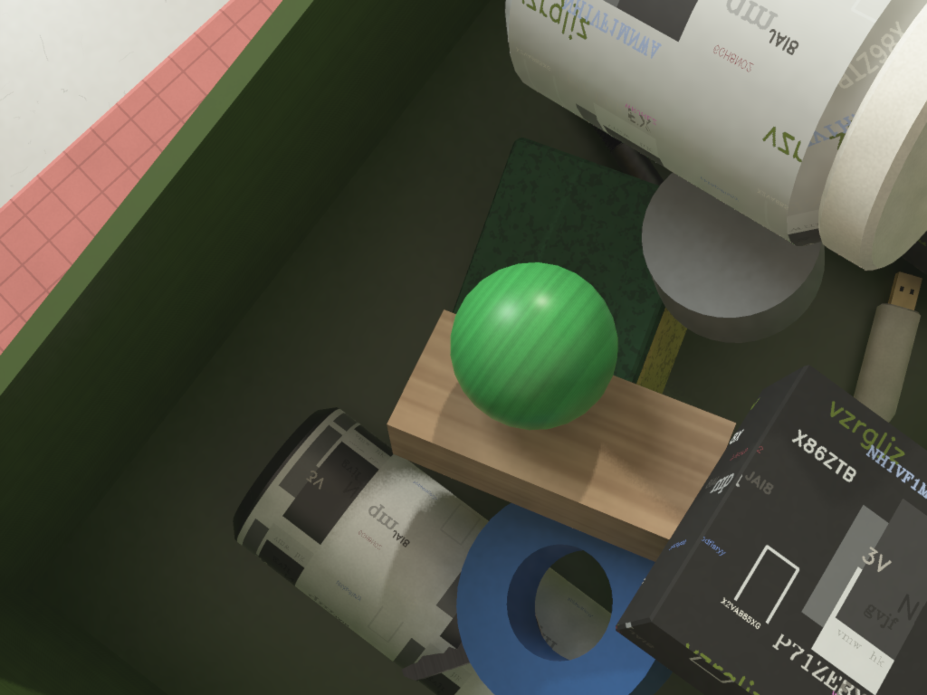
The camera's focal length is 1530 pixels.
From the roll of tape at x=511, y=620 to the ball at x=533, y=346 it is 9.8 cm.
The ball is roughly 4.2 cm across.
